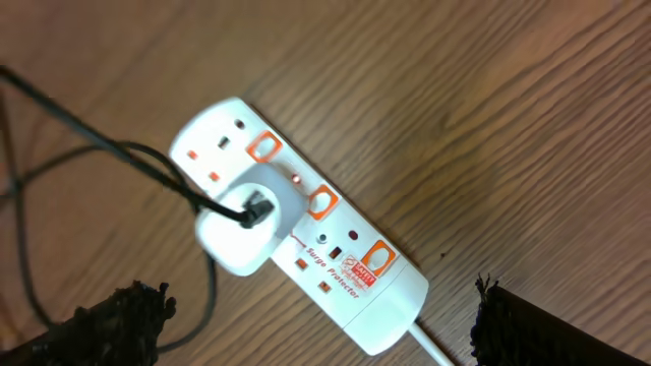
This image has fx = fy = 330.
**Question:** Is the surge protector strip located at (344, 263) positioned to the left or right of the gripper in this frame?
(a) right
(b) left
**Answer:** a

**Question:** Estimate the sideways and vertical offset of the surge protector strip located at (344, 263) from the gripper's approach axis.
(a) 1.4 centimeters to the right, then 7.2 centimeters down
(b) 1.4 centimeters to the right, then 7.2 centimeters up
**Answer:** a

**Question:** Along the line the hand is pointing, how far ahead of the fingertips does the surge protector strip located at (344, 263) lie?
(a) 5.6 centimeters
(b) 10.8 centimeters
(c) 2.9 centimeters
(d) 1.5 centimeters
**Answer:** b

